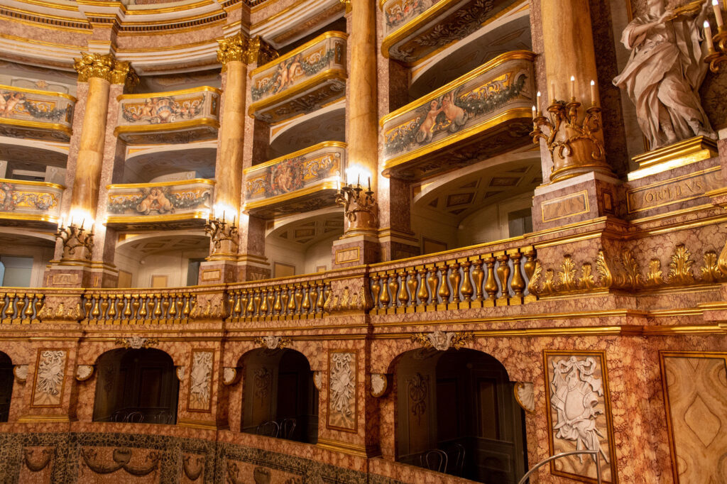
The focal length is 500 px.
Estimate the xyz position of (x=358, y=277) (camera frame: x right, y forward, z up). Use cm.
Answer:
(-7, 803, -58)

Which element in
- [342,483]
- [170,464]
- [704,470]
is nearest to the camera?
[704,470]

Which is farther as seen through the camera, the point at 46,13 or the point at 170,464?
the point at 46,13

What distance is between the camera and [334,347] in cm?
822

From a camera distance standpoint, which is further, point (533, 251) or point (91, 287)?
point (91, 287)

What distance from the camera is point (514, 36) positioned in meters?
9.11

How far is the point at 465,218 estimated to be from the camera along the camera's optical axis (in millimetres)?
11148

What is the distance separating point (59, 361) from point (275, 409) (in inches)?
199

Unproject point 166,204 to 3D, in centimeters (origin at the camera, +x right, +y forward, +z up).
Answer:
(-525, 1323, 101)

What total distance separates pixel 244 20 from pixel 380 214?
24.7 ft

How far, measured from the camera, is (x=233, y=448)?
30.7ft

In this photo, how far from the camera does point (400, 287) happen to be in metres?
7.54

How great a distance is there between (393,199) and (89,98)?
1007 cm

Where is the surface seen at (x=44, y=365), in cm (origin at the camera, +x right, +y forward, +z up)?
(-713, 1109, -275)

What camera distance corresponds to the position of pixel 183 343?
10.6 meters

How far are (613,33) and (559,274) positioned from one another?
3.41m

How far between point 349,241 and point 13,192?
1050 cm

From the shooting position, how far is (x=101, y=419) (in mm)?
11570

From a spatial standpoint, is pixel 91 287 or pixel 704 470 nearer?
pixel 704 470

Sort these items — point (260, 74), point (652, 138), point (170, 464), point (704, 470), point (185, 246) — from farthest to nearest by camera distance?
point (185, 246), point (260, 74), point (170, 464), point (652, 138), point (704, 470)

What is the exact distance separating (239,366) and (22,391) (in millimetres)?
5382

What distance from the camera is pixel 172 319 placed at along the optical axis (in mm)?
10844

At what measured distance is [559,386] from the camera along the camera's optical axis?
17.5ft
